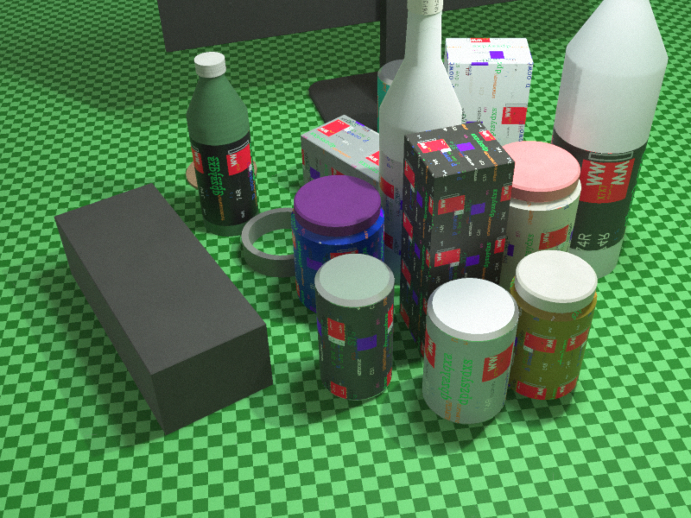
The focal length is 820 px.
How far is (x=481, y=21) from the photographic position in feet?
4.40

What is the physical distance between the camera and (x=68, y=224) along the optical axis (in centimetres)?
81.3

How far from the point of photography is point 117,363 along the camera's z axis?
0.78m

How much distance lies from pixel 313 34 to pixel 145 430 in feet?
2.62

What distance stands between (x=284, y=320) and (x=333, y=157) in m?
0.20

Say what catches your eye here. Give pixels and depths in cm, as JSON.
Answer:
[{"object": "jar", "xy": [551, 323], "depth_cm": 66.4}, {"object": "bottle", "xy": [221, 149], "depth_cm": 84.8}, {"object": "can", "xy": [468, 350], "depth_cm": 64.9}]

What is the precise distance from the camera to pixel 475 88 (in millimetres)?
911

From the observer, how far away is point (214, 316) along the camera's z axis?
70.9 centimetres

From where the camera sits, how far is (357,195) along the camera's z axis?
77.5 cm

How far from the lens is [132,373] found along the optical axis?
2.452ft

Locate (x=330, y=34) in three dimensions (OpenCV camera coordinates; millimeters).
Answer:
(-24, -360, 1317)

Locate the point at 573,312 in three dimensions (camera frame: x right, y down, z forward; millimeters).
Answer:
(184, 44, 664)

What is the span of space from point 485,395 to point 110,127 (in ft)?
2.20

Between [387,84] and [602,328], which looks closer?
[602,328]

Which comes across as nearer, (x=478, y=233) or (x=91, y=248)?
(x=478, y=233)

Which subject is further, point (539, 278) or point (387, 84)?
point (387, 84)

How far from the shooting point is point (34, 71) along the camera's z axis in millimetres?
1239

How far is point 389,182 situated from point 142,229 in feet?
0.81
